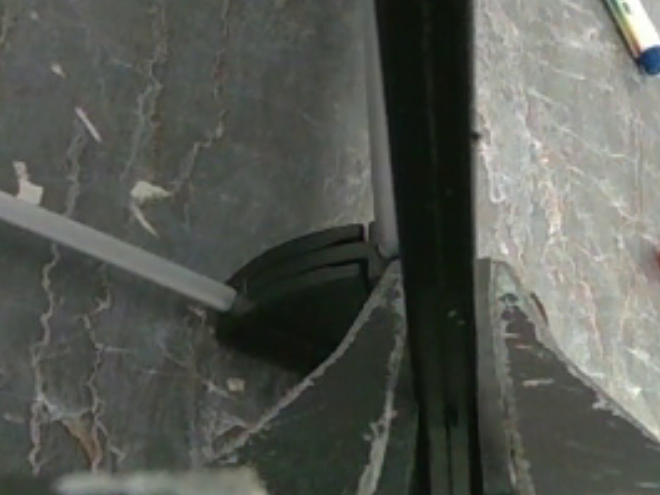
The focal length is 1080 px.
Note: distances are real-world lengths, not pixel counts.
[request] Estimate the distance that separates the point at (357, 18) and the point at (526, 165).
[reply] 6.4 cm.
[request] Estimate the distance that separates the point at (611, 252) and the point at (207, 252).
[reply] 13.8 cm.
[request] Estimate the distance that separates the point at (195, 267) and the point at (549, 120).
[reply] 14.7 cm.
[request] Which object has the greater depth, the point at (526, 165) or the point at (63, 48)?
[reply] The point at (526, 165).
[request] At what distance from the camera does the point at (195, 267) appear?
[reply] 21.7 cm.
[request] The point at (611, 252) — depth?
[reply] 30.9 cm.
